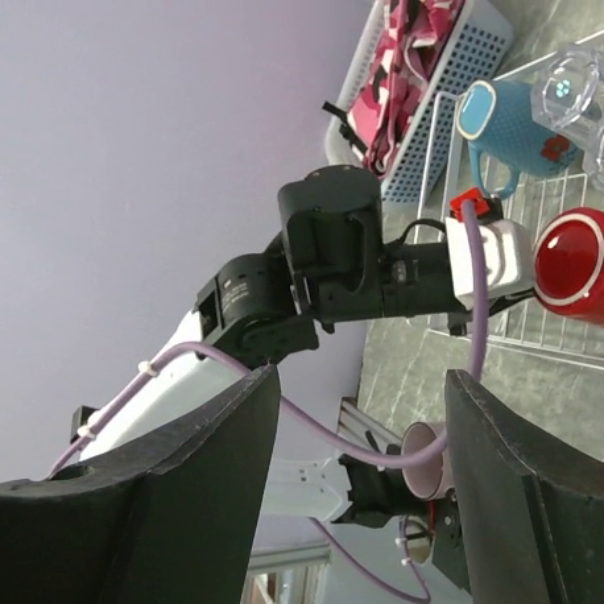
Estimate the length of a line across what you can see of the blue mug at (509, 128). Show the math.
Physical span ~ 10.1 cm
Opposite edges: (487, 80), (530, 174)
Span in the image = sqrt((530 - 487)**2 + (174 - 80)**2) = 103 px
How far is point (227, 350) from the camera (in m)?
0.381
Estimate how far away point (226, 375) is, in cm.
39.5
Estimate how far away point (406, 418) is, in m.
0.803
